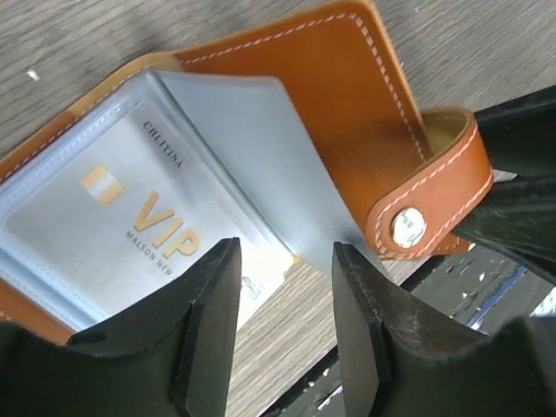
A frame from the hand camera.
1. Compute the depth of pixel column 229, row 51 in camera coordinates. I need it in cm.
12.0 cm.
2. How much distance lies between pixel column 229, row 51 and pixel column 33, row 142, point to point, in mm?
Roughly 63 mm.
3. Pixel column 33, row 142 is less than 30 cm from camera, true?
Yes
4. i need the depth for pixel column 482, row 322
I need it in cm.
30.1 cm from the camera.
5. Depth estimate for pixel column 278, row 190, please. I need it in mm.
Somewhere near 147 mm.
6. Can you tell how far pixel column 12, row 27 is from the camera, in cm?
12.7 cm, roughly.
